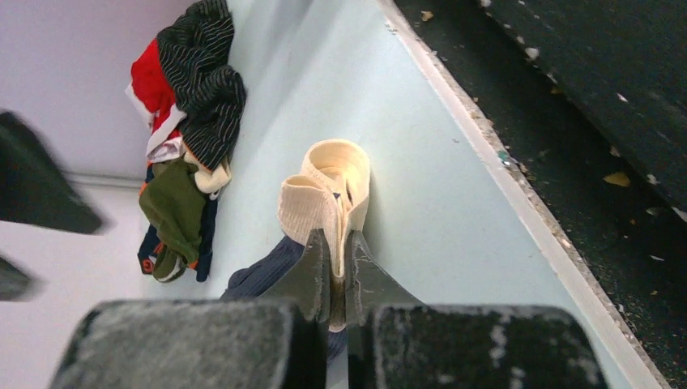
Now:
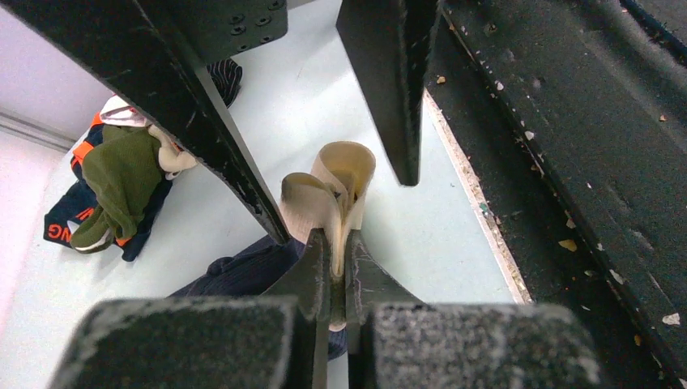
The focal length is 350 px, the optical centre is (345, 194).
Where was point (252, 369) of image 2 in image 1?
on the gripper
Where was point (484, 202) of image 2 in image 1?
[503, 149]
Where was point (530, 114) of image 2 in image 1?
[528, 24]
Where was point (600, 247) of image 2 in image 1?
[653, 180]
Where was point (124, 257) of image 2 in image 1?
[198, 279]
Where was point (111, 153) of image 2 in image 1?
[156, 190]
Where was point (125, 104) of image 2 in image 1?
[160, 141]
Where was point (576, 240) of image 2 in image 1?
[627, 171]
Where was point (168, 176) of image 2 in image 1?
[210, 197]
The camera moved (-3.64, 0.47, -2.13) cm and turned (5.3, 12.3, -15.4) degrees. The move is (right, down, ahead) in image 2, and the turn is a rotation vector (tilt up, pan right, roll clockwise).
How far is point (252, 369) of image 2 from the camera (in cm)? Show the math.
Same point in image 1: it moves with the camera, so can't triangulate
Depth ≈ 3.1 cm
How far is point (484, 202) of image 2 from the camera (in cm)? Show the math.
Same point in image 1: (503, 149)
Lens distortion: small
Corrected for the turn = (503, 149) rotated by (-5.3, -12.3, 15.4) degrees = (421, 214)
Parallax in x = 421 - 484 = -63 px
Pixels from centre = 421 - 345 = 76 px
Depth = (focal length · move right - pixels from centre · move ahead) / parallax = (350 · (-3.64) - 76 · (-2.13)) / (-63) = (-1274 - (-161.88)) / (-63) = -1112.12 / (-63) = 17.7 cm
